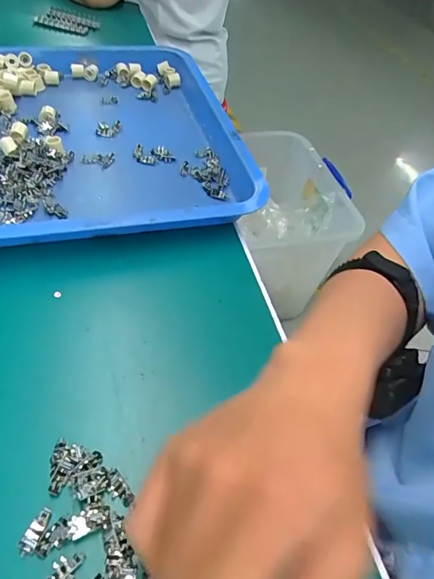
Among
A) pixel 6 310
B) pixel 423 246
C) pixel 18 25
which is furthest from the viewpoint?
pixel 18 25

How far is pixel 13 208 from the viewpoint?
0.439 metres

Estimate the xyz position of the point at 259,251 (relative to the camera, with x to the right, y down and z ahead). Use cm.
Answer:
(10.0, -9.1, 100.3)

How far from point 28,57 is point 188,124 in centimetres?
27.1

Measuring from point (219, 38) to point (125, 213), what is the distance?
879 millimetres

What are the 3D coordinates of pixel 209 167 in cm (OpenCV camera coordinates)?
(-1.0, -15.4, 53.0)

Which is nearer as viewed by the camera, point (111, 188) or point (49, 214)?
point (49, 214)

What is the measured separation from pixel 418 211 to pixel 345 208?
0.811 m

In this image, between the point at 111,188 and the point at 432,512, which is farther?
the point at 111,188

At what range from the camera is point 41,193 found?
0.458 metres

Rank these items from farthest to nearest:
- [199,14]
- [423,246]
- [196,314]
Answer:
1. [199,14]
2. [196,314]
3. [423,246]

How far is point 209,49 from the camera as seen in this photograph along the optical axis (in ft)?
3.612

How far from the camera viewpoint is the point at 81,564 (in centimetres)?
25.6

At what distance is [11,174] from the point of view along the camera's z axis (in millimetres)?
462

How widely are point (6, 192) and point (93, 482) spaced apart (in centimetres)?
32.5

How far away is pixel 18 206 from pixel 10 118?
0.192m

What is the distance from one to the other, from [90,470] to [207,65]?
1.097 m

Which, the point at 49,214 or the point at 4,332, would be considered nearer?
the point at 4,332

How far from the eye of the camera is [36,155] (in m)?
0.483

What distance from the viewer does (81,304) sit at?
1.312 feet

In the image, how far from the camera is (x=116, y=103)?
608 millimetres

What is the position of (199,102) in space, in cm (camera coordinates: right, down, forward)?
(-2.7, -27.6, 61.6)

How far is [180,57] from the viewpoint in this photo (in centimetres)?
68.9
